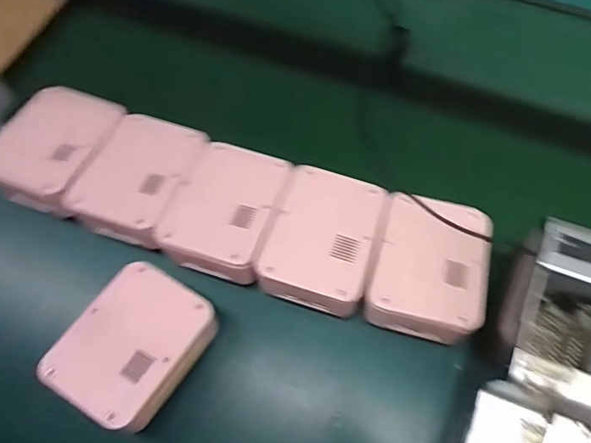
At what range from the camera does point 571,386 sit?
0.289m

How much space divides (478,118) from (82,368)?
0.724 metres

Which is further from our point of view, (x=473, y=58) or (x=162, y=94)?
(x=473, y=58)

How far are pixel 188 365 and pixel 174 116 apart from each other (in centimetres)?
28.5

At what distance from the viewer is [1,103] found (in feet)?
2.119

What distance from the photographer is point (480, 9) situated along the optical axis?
745 millimetres

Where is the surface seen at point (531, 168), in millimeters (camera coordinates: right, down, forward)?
(429, -96, 831)

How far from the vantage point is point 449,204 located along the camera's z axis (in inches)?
17.86

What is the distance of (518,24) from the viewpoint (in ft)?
2.462

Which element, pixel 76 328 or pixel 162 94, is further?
pixel 162 94

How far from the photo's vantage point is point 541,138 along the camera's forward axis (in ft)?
2.665

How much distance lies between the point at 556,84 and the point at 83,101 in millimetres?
720

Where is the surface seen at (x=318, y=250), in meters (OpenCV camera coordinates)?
(0.022, 0.027, 0.434)

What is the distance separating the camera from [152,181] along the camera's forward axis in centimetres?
47.5

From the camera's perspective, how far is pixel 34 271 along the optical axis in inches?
27.68

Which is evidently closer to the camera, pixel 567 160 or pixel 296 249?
pixel 296 249

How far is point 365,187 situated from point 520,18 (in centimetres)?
50.0

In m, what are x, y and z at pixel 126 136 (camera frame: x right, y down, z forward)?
(-0.171, -0.086, 0.499)

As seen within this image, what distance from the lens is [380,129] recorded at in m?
0.796

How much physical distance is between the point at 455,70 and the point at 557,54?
6.41 inches

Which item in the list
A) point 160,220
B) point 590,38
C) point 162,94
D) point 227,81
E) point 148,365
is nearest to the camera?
point 148,365

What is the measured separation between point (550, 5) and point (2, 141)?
778mm

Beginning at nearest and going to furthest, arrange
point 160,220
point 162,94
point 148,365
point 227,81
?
point 148,365 < point 160,220 < point 162,94 < point 227,81
